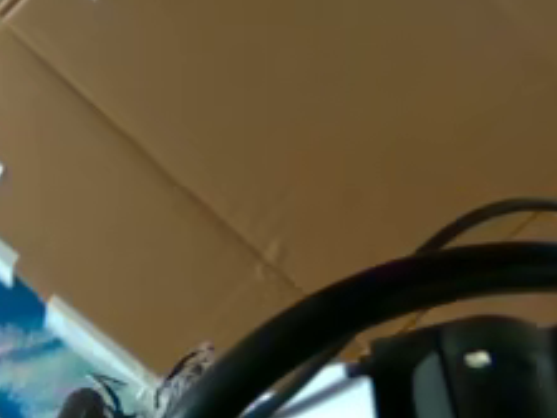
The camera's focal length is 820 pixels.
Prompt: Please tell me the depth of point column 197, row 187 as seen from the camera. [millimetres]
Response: It's roughly 927 millimetres from the lens.

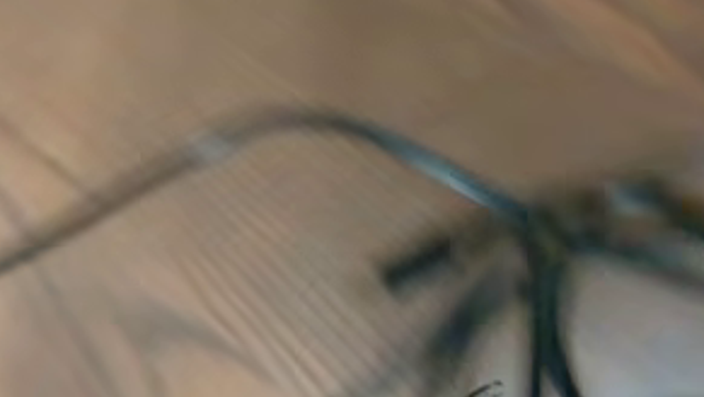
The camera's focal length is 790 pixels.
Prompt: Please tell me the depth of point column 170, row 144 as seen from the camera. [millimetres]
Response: It's roughly 404 millimetres from the lens.

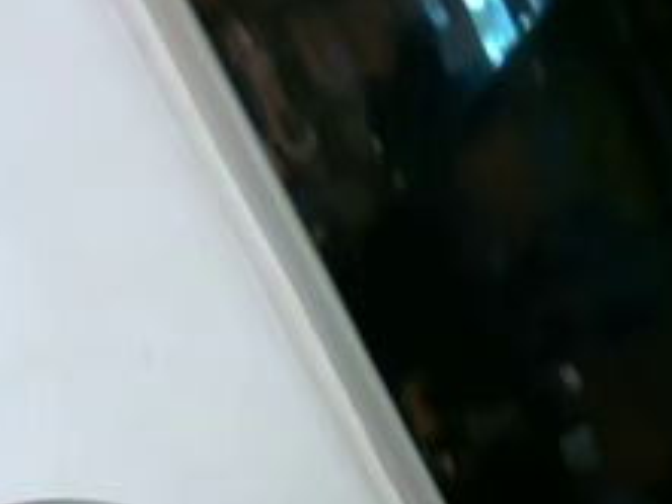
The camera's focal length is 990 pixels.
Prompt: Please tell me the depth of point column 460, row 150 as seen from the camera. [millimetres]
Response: It's roughly 2347 millimetres from the lens.

